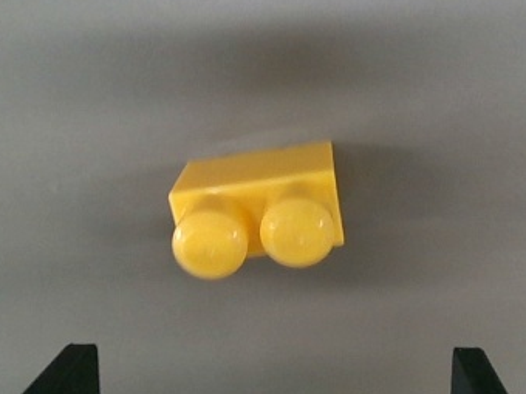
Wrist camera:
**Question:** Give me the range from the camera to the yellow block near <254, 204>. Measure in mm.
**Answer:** 231mm

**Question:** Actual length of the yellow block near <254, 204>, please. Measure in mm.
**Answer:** 61mm

